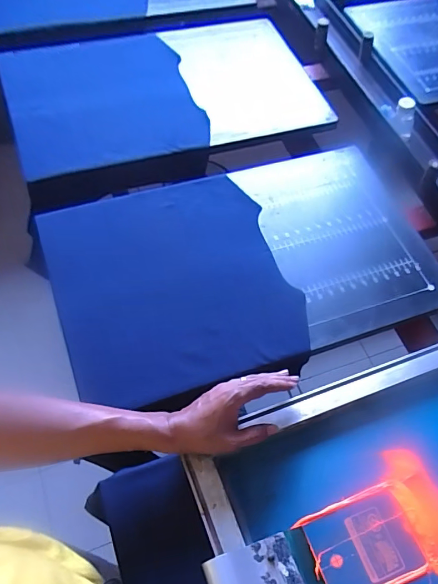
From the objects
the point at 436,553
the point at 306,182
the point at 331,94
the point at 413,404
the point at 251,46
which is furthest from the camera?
the point at 251,46

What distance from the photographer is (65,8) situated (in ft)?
4.494

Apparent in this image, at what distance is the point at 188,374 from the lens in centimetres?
59.1

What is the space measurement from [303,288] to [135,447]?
36.0cm

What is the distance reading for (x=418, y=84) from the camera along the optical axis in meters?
0.980

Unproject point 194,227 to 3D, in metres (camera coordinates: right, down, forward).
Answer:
(-0.031, -0.090, 0.783)

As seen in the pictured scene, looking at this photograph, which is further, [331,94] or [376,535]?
[331,94]

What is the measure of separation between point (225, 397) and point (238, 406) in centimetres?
1.8

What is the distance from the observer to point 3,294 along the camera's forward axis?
1777mm

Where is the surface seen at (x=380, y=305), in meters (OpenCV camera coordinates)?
(0.256, 0.026, 0.629)

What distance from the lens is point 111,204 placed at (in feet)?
2.680

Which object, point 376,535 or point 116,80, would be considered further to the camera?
point 116,80

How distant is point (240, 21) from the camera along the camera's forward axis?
114.5 centimetres

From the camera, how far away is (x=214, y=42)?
110.8 cm

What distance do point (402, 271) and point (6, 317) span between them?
1525 millimetres

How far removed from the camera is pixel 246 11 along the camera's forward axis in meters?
1.157

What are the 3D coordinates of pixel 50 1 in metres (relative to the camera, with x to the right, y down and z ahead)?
(-0.384, -0.670, 1.370)

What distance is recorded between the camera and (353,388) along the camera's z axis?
519mm

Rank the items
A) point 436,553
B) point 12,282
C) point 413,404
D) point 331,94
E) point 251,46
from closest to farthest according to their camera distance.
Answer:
point 436,553
point 413,404
point 331,94
point 251,46
point 12,282

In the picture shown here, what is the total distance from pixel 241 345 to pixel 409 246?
0.344 m

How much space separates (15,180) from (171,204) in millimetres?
1447

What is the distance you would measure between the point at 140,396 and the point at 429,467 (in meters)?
0.405

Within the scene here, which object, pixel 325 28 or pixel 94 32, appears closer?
pixel 325 28
